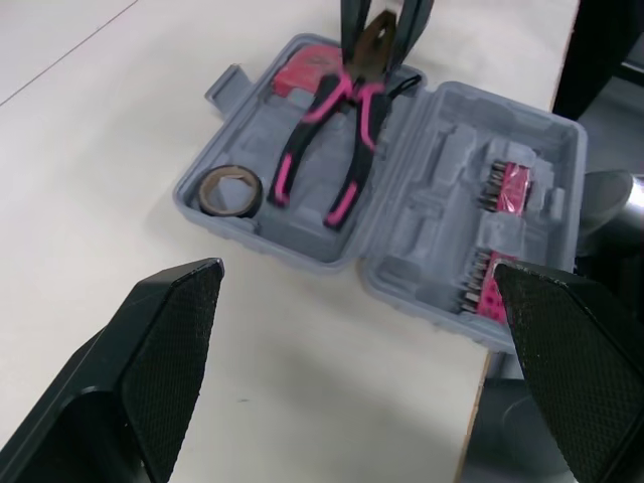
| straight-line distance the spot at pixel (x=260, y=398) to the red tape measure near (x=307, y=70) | 24.9 centimetres |
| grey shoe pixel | No grey shoe in view |
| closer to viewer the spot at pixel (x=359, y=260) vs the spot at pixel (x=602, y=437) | The spot at pixel (x=602, y=437) |
